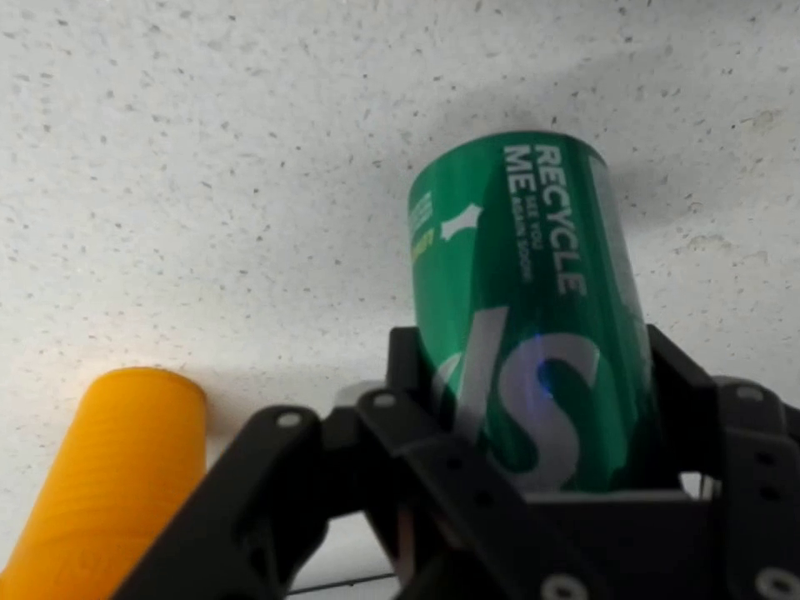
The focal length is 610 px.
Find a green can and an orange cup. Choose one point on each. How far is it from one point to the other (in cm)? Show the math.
Green can: at (527, 302), depth ≈ 13.3 cm
Orange cup: at (130, 461), depth ≈ 25.2 cm
Gap in the image plane ≈ 15.7 cm
Depth gap = 25.2 − 13.3 = 11.9 cm
Total distance = √(gap in the image plane² + depth gap²) = √(15.7² + 11.9²) = 19.7 cm
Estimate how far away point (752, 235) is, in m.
0.270
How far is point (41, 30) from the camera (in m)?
0.175
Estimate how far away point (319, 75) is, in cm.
19.4
